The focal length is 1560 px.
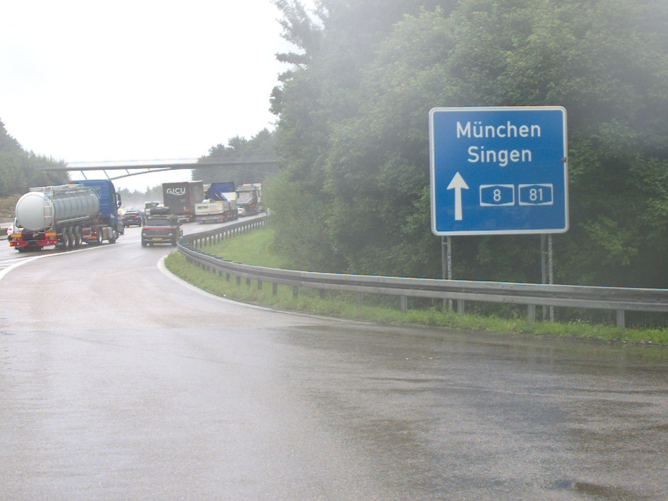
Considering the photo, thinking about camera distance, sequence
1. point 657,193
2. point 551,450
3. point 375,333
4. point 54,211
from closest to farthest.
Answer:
point 551,450 < point 375,333 < point 657,193 < point 54,211

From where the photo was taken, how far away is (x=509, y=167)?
92.4 ft

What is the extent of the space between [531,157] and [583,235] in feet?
15.9

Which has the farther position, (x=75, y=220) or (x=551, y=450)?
(x=75, y=220)

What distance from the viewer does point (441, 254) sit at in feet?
110

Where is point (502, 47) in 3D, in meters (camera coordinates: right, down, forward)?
(3.58, -4.28, 33.25)

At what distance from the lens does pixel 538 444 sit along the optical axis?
1114cm

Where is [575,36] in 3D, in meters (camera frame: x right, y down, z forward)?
(4.92, -4.34, 32.00)

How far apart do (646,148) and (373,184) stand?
6036 mm

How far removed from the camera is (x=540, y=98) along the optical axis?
31.9 m

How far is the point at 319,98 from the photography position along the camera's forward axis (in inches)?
2009

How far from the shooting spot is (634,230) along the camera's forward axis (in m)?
31.7

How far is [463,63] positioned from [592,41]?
3.01m

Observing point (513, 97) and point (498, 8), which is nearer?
point (513, 97)

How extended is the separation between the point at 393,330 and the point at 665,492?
51.7 feet

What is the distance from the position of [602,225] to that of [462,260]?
11.2ft

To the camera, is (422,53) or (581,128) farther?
(422,53)

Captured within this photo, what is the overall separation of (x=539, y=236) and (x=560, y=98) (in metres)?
3.05

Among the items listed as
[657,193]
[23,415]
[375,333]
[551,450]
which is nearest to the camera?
[551,450]

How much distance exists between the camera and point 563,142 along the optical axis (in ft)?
92.8

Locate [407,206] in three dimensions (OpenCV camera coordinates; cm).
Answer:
(162, -96, 3423)

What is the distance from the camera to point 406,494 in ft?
29.8

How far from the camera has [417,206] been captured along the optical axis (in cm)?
3411
